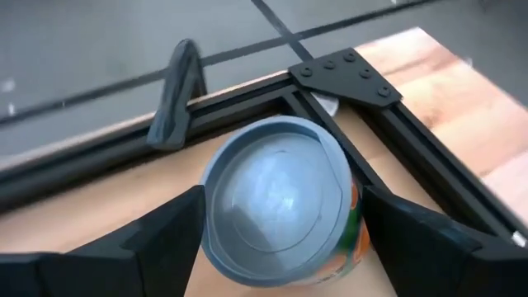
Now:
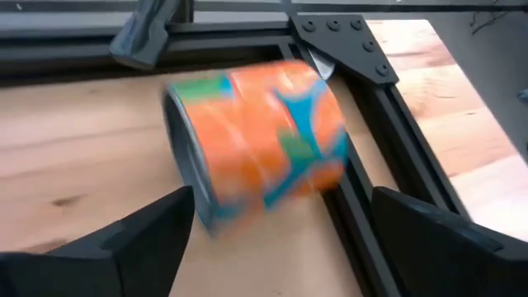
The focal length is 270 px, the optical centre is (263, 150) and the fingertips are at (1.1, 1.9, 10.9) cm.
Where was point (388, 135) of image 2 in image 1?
[405, 150]
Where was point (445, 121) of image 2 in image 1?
[464, 121]
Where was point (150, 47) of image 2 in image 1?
[177, 130]
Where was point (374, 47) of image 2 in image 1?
[370, 73]
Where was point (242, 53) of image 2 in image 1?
[254, 111]
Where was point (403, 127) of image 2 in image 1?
[418, 139]
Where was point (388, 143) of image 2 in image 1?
[408, 157]
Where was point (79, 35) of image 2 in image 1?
[122, 134]
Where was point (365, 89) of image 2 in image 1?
[373, 113]
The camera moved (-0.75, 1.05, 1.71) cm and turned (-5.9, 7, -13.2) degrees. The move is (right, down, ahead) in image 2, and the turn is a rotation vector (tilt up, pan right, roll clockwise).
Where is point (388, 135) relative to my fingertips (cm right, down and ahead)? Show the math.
In image 1: (405, 150)
Lens distortion: small
Without the rotation = (405, 150) rotated by (5.9, -7, 13.2) degrees = (365, 150)
Shift in x = 365 - 388 = -23 px
Pixels from centre = 365 - 263 = 102 px
Depth = (focal length * move right - pixels from centre * move ahead) / shift = (270 * (-0.75) - 102 * 1.71) / (-23) = (-202.5 - 174.42) / (-23) = -376.92 / (-23) = 16.4 cm
Right of the camera = (x - centre x) * depth / focal length = (388 - 263) * 16.4 / 270 = 7.6 cm
Down from the camera = (y - centre y) * depth / focal length = (135 - 150) * 16.4 / 270 = -0.9 cm
From the fingertips = (right, down, depth) - fingertips = (7.6, -0.9, 16.4) - (1.1, 1.9, 10.9) = (6.5, -2.8, 5.5) cm
Between the fingers? no
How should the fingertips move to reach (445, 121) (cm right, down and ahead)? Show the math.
In image 1: (464, 121)
Lens distortion: small
Without the rotation = (464, 121) rotated by (5.9, -7, 13.2) degrees = (422, 136)
Shift in x = 422 - 445 = -23 px
Pixels from centre = 422 - 263 = 159 px
Depth = (focal length * move right - pixels from centre * move ahead) / shift = (270 * (-0.75) - 159 * 1.71) / (-23) = (-202.5 - 271.89) / (-23) = -474.39 / (-23) = 20.6 cm
Right of the camera: about 14.1 cm
Down from the camera: about -2.2 cm
From the fingertips = (right, down, depth) - fingertips = (14.1, -2.2, 20.6) - (1.1, 1.9, 10.9) = (13.0, -4.1, 9.7) cm
Between the fingers? no
